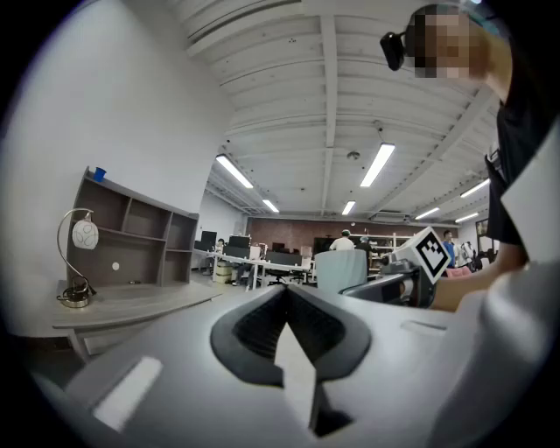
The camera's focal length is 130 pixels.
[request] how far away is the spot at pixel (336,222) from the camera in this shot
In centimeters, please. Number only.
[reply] 481.7
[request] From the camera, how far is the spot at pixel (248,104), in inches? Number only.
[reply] 56.0
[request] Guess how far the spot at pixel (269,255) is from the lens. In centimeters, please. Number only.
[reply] 293.3
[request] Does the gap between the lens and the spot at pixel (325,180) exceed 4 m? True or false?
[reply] False.
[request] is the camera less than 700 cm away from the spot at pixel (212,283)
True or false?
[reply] True.
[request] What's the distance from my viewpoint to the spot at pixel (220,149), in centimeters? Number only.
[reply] 233.3
